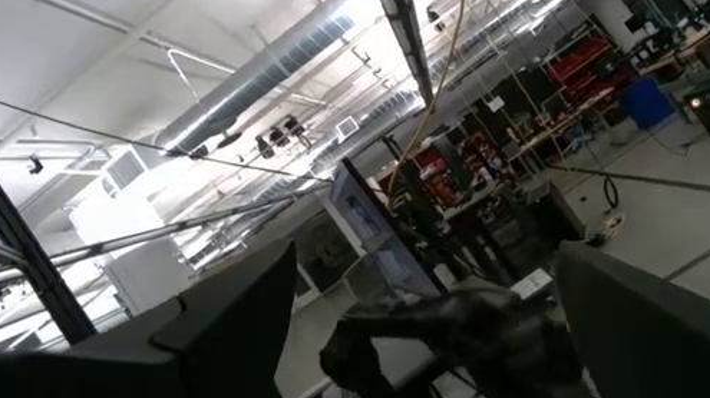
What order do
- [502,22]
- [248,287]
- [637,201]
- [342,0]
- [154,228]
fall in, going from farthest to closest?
[502,22], [154,228], [637,201], [342,0], [248,287]

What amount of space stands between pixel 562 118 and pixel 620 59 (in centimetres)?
86.1

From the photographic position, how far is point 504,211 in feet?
13.53

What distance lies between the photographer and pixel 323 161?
546.5 cm

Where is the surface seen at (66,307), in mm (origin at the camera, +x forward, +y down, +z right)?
(804, 178, -475)

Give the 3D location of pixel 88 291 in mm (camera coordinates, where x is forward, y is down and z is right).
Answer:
(5041, 955, -2764)

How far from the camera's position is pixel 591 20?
4.87 m

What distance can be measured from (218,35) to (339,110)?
2.15m

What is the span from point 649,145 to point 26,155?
5.95 m

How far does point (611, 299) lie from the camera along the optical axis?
0.08 metres

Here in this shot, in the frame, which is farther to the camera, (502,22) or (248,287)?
(502,22)

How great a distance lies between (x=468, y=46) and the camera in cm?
513.9

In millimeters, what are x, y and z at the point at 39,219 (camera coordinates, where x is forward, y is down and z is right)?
(4367, 181, -2837)

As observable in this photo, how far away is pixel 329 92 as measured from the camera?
5.55 m

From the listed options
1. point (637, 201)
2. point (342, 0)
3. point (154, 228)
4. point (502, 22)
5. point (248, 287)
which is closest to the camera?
point (248, 287)

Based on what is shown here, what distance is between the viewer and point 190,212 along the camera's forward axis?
5006 millimetres

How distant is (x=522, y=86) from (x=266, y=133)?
2.97 metres

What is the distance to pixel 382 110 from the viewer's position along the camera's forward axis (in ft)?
17.75

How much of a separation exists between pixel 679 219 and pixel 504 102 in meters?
2.43

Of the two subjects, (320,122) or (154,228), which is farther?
(320,122)

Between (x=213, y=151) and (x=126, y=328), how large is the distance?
16.159ft

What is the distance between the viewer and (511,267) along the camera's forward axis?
3.81 metres

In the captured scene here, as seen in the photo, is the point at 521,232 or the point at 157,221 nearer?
the point at 521,232
